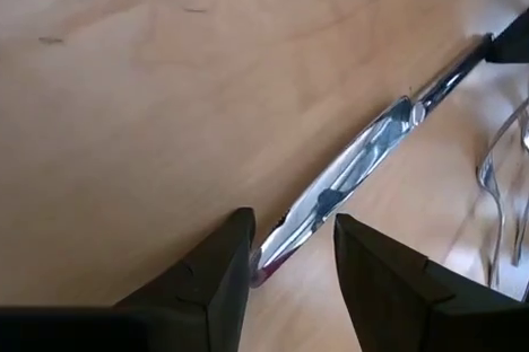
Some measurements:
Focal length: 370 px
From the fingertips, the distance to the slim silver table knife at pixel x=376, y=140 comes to 5cm.
